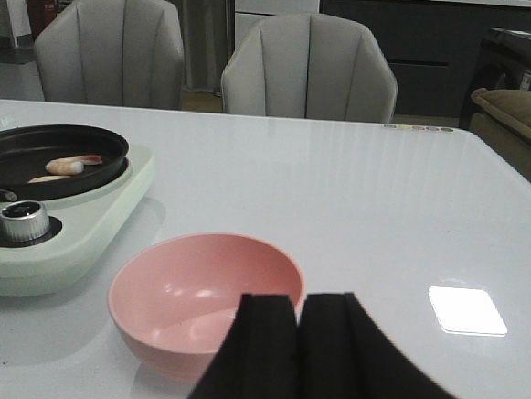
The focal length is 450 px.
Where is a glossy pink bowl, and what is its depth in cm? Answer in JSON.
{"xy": [206, 299], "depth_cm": 36.6}
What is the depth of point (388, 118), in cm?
123.4
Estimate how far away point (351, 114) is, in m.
1.298
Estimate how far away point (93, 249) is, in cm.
37.5
